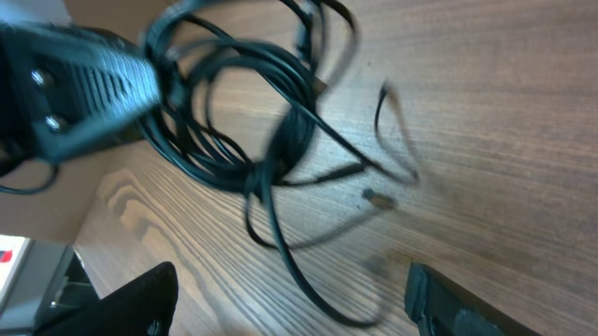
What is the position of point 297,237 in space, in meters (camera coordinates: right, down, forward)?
(0.002, 0.076, 0.328)

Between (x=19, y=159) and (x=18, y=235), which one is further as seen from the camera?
(x=18, y=235)

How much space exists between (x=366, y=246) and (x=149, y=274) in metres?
0.226

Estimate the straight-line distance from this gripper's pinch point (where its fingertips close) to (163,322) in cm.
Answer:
4.0

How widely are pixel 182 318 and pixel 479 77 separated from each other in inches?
17.58

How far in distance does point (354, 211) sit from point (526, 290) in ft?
0.465

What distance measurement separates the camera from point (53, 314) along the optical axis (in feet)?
6.146

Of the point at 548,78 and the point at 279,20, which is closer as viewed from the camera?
the point at 548,78

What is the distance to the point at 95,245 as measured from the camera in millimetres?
665

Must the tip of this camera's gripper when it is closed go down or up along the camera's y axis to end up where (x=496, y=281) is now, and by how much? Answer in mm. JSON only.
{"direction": "down", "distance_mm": 45}

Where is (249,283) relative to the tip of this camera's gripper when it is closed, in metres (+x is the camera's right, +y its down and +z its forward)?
(-0.053, 0.100, 0.256)

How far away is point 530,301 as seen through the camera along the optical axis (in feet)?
0.644

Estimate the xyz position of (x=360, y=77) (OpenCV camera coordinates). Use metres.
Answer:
(0.072, -0.101, 0.341)

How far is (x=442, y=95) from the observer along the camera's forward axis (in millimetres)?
275

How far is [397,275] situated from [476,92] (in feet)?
0.556

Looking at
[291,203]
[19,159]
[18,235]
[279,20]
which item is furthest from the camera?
[18,235]

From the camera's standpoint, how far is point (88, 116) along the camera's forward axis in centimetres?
13.5

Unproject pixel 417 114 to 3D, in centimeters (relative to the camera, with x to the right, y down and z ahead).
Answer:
(11.4, -5.0, 28.5)

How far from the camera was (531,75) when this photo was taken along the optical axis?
9.26 inches

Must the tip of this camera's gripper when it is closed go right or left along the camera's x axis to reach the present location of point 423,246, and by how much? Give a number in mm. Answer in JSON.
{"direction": "right", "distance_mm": 105}

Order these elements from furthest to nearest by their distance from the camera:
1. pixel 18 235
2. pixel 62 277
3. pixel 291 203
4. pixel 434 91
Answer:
pixel 62 277, pixel 18 235, pixel 291 203, pixel 434 91

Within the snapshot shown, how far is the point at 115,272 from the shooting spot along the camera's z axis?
570 millimetres

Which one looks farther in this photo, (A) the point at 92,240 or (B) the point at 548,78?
(A) the point at 92,240

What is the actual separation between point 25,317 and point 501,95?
256.0 cm

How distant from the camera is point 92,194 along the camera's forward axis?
75.9cm

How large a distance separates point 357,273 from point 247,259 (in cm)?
14.7

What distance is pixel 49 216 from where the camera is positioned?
0.705 meters
